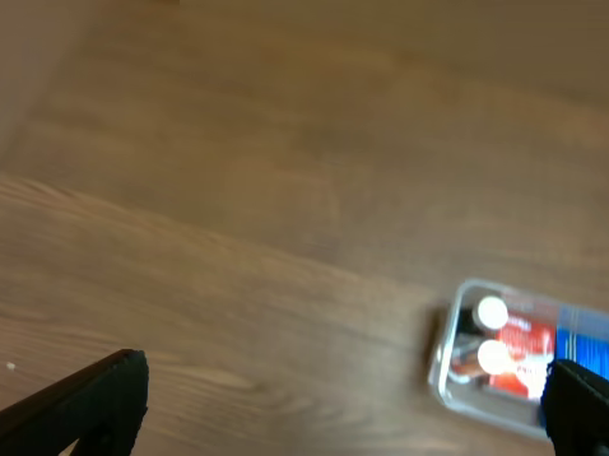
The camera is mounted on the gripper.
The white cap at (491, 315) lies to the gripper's right.
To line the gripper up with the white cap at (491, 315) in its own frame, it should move 5.7 inches right and 7.2 inches down.
